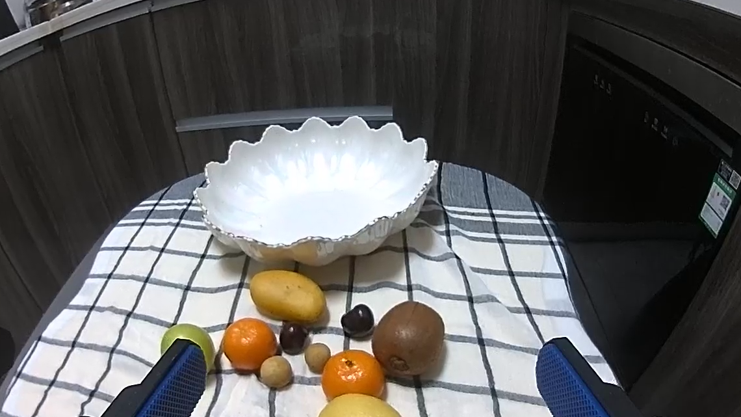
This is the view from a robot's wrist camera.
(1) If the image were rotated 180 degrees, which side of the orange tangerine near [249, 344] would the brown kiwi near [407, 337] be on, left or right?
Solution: left
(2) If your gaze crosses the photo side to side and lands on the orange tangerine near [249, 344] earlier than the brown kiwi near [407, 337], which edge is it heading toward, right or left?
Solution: right
